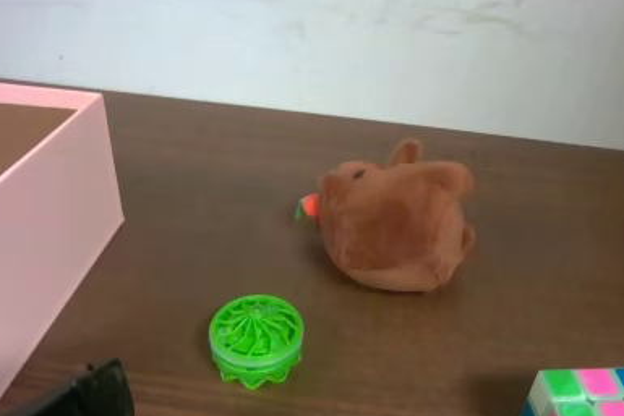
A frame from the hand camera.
Operator: When the green ridged wheel is pulled away from the brown plush, which side of the green ridged wheel goes first, right or left?
Robot: left
Operator: A slot cut to match the width of the green ridged wheel is used for the brown plush. Is the slot too wide or too narrow for it?
Robot: too narrow
Operator: Which of the green ridged wheel or the brown plush would throw a shadow covering more area if both stood equally far from a single light?
Robot: the brown plush
Operator: If this photo were mirrored horizontally, would the brown plush appear to the right or left of the green ridged wheel?
Robot: left
Operator: In top-left-origin pixel coordinates, would checking whether the y of the brown plush is below the y of the green ridged wheel numerically return true?
Robot: yes
